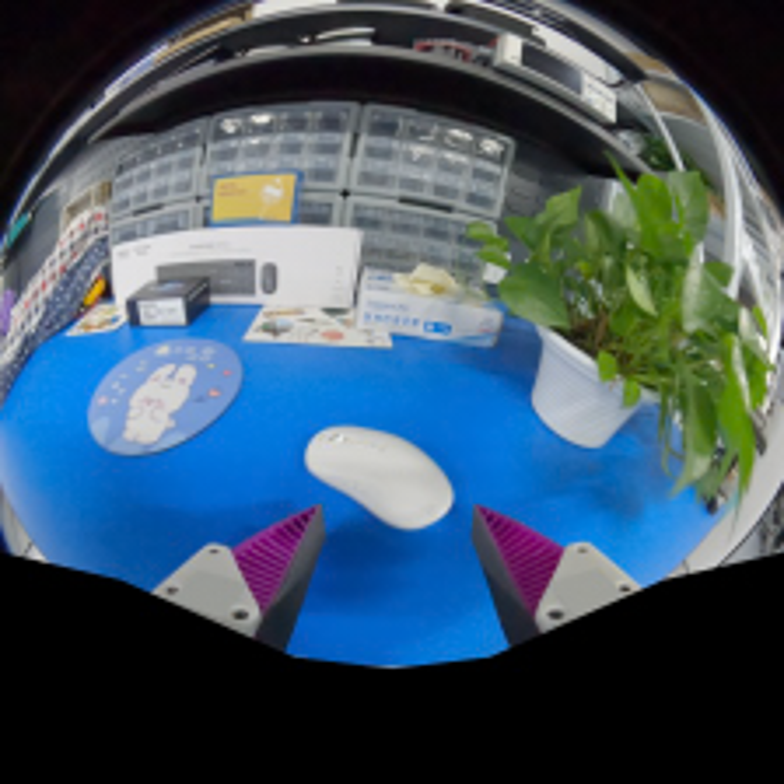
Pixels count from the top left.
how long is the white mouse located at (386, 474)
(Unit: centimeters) 11.4cm
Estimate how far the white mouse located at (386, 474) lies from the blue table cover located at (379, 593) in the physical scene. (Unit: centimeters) 8.6cm
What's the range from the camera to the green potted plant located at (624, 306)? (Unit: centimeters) 22.0cm
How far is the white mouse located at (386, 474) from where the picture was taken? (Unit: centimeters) 21.4cm
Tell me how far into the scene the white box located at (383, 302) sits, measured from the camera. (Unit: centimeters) 42.2cm
